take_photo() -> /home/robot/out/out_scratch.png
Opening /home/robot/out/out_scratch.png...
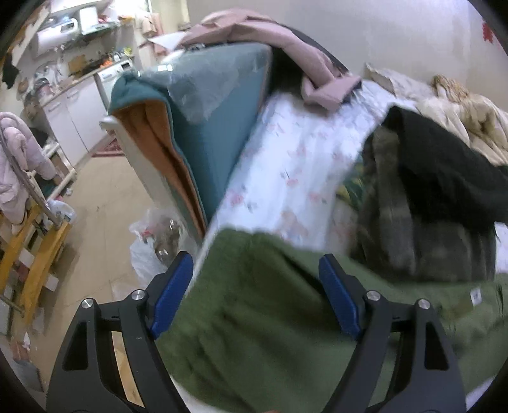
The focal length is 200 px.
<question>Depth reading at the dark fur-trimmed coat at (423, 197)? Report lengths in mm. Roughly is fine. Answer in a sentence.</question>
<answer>It's 151 millimeters away.</answer>
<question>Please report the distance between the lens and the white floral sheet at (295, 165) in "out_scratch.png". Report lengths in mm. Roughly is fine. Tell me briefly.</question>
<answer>299 millimeters from the camera.</answer>
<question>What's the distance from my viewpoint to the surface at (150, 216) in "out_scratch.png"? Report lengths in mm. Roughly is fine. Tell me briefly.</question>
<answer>Approximately 598 millimeters.</answer>
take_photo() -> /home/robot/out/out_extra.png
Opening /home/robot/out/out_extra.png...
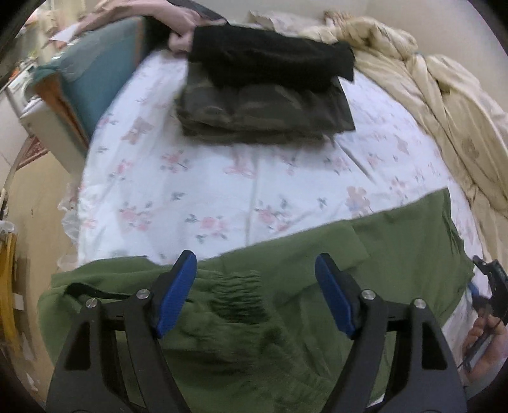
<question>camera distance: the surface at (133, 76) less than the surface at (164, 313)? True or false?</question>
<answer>false</answer>
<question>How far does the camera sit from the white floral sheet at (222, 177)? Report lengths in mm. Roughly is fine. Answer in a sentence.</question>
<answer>It's 258 millimeters away.</answer>
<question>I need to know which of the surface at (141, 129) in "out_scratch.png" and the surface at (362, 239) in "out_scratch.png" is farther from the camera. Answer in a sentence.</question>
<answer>The more distant is the surface at (362, 239) in "out_scratch.png".</answer>
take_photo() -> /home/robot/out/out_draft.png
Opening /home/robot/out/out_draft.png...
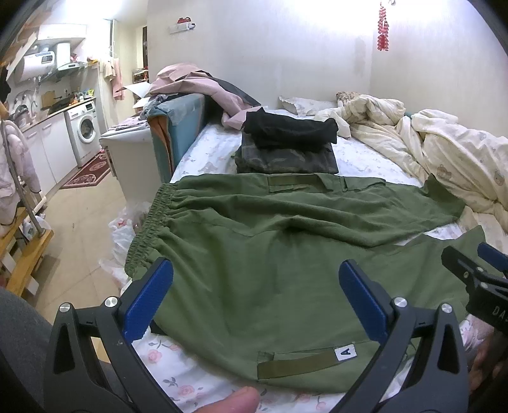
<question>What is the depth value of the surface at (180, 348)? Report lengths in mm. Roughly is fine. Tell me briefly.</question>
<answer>About 169 millimeters.</answer>
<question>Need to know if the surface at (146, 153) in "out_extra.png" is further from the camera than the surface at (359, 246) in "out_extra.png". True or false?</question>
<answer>true</answer>
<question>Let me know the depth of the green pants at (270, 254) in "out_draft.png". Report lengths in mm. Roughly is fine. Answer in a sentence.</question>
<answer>Its depth is about 289 millimeters.</answer>
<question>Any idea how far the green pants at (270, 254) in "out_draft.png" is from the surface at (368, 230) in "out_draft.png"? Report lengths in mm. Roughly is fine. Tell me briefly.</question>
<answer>Just about 220 millimeters.</answer>
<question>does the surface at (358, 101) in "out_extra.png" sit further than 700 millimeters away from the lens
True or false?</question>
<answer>false</answer>
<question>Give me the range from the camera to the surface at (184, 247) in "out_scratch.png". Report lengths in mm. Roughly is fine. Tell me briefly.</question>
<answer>Maybe 522 millimeters.</answer>
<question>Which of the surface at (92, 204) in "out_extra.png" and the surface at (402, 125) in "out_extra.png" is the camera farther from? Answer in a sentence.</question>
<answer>I'd go with the surface at (402, 125) in "out_extra.png".</answer>
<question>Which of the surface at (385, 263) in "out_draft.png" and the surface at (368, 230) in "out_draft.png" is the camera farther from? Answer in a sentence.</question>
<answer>The surface at (368, 230) in "out_draft.png", it's more distant.</answer>
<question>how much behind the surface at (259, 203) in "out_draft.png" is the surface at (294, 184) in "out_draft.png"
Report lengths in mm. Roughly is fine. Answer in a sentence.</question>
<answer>It's 96 millimeters farther away.</answer>
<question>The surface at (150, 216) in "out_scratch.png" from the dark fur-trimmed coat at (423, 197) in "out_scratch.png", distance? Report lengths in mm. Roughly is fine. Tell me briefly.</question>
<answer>Looks like 697 millimeters.</answer>
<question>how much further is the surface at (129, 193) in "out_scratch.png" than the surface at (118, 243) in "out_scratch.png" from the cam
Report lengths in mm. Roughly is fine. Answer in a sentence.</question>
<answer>It's 209 millimeters deeper.</answer>
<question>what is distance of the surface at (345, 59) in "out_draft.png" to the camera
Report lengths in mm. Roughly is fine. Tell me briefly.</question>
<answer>About 1173 millimeters.</answer>
